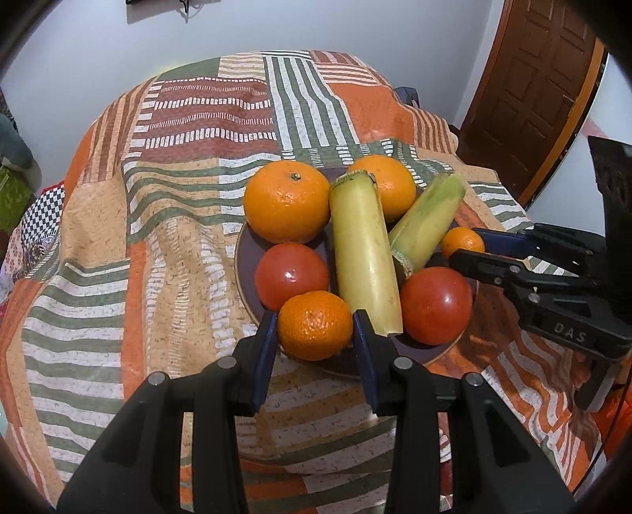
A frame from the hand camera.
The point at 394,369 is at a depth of 7.3 cm.
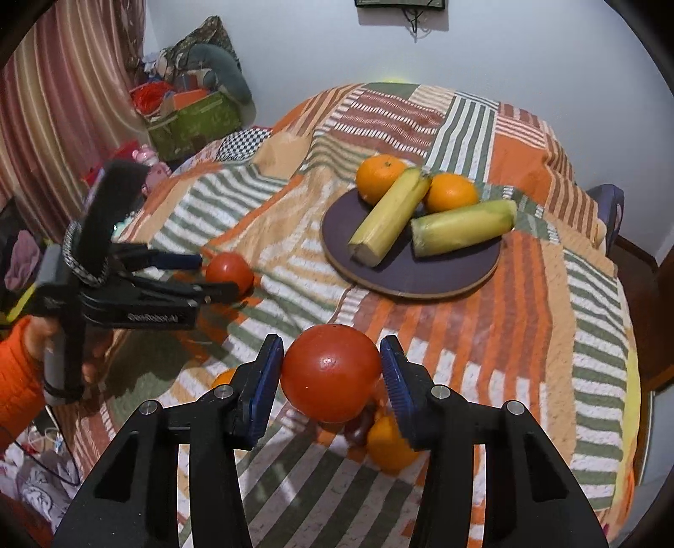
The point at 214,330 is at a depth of 21.0 cm.
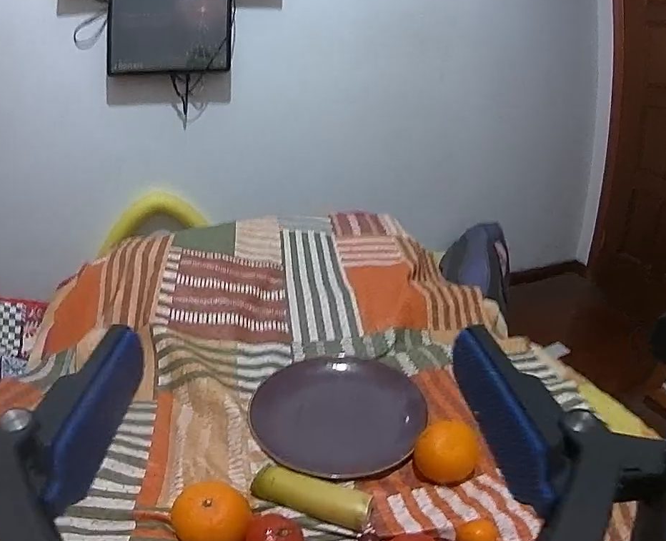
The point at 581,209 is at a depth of 211.5 cm.
